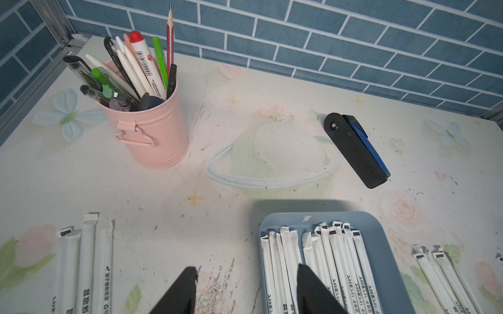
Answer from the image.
Which object, the pink cup located at (152, 135) or the dark blue-and-black stapler located at (356, 152), has more distance to the camera? Answer: The dark blue-and-black stapler
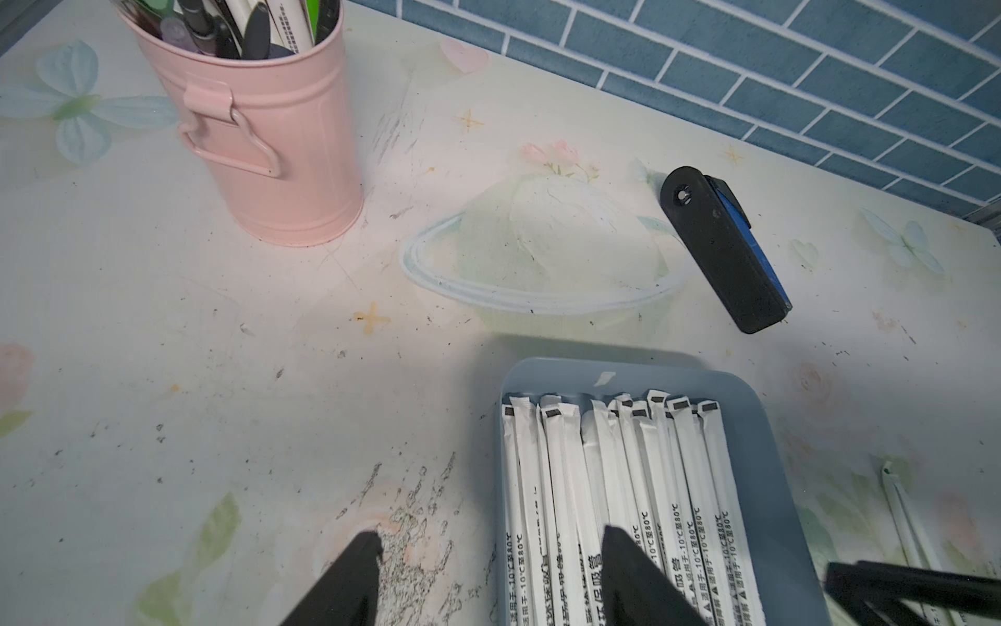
Which object, the storage box located at (759, 412) or the blue-and-black stapler located at (726, 254), has more distance to the camera? Answer: The blue-and-black stapler
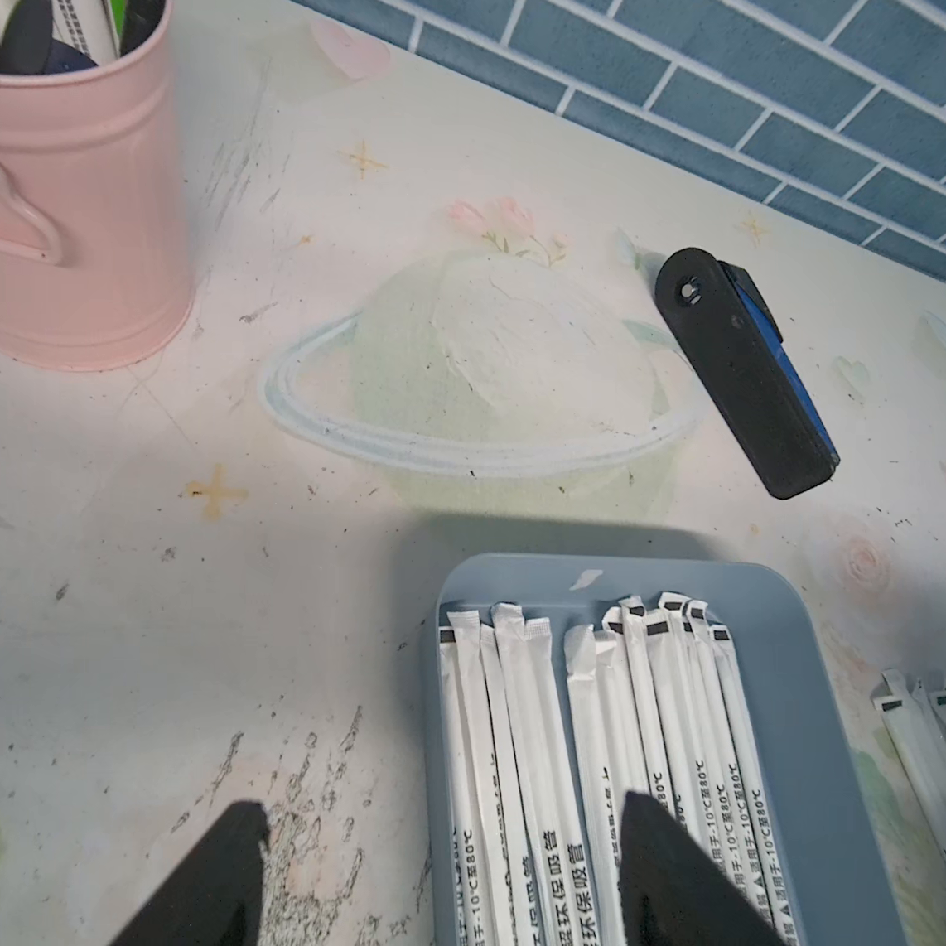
Which object, the dark blue-and-black stapler located at (745, 377) or the boxed straws located at (542, 733), has more distance to the camera? Answer: The dark blue-and-black stapler
